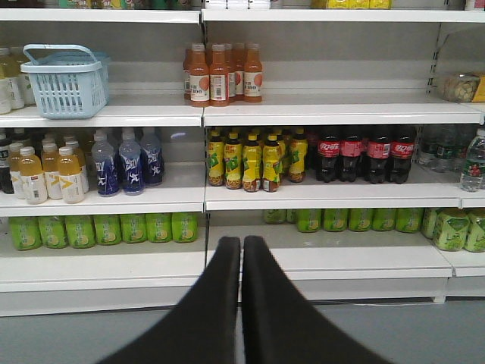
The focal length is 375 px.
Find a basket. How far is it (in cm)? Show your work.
Position in the image: (66, 84)
Opposite edges: (30, 81), (107, 81)
Apparent span = 107 - 30 = 77 px
True span ≈ 23.2 cm
Distance from the camera = focal length · true span / apparent span = 375 · 23.2 / 77 = 113.0 cm
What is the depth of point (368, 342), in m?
1.256
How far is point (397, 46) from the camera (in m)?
1.447
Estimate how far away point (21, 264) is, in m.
1.352
